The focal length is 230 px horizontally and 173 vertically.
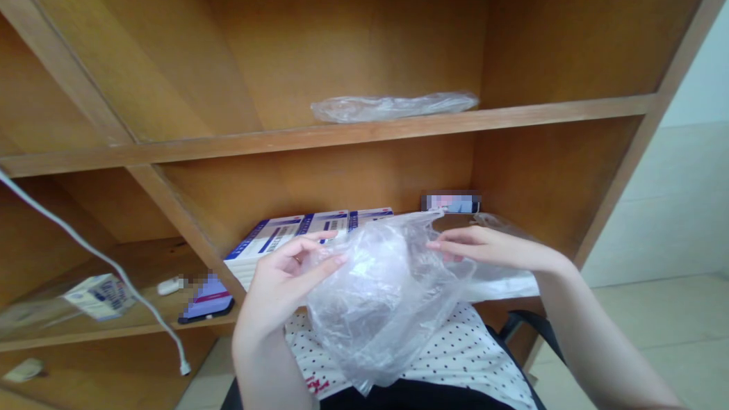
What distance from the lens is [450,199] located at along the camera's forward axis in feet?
2.12

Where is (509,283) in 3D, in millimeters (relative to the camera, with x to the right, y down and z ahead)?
(233, 167, 353)

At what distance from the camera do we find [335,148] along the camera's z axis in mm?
596

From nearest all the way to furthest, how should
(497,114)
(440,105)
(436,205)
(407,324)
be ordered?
(497,114), (407,324), (440,105), (436,205)

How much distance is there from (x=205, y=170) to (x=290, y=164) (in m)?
0.31

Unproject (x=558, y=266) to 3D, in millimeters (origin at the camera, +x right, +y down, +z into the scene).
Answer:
(188, 79, 211)

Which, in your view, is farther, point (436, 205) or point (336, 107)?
point (436, 205)

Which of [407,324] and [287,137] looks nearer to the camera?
[287,137]

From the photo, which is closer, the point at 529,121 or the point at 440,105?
the point at 529,121

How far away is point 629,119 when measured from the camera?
0.24m

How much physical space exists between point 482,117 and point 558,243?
13.19 inches

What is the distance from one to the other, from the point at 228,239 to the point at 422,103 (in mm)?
368

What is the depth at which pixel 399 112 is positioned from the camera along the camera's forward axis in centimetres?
28.9

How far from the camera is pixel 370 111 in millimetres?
314

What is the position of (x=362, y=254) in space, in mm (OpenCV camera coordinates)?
(-2, 70, 242)

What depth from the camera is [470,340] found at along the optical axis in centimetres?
40.7

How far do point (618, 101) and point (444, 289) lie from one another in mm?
330

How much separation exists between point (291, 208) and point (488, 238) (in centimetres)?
51.5

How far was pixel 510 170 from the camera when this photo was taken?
1.559ft

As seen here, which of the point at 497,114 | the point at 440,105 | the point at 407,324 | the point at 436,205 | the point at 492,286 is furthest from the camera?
the point at 436,205

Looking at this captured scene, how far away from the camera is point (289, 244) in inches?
8.96

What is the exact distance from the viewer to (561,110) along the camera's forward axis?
219 mm

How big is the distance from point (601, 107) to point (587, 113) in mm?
13
